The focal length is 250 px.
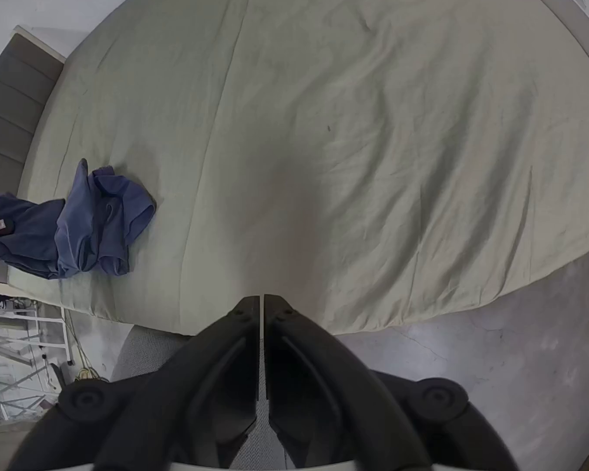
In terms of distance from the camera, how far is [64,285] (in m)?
0.32

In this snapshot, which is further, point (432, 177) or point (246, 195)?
point (246, 195)

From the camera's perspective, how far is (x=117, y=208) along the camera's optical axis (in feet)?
0.90

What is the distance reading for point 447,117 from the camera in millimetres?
196

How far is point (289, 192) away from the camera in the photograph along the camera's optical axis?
22.9 centimetres

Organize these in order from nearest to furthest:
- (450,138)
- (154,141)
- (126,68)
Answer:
(450,138) < (154,141) < (126,68)

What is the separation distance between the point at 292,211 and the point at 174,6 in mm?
591

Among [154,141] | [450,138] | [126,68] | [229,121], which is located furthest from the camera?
[126,68]

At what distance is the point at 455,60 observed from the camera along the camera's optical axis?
7.71 inches

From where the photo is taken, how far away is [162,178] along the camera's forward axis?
0.27 m

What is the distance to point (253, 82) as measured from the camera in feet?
0.84

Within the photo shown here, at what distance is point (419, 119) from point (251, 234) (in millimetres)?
198

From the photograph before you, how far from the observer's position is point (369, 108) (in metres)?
0.22

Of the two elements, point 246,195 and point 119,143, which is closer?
point 246,195

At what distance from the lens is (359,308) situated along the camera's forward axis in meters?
0.20

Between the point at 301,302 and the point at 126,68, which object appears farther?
the point at 126,68

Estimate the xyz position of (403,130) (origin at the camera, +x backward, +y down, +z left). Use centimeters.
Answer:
(-20.7, -9.5, -10.6)

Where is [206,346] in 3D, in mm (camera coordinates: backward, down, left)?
(-72, 37, 27)

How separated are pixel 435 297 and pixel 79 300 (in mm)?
486

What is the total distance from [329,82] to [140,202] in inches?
10.50

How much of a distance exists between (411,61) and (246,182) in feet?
0.76

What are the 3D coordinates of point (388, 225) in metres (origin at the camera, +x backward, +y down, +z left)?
(-0.203, -0.007, -0.080)

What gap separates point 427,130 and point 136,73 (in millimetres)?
503
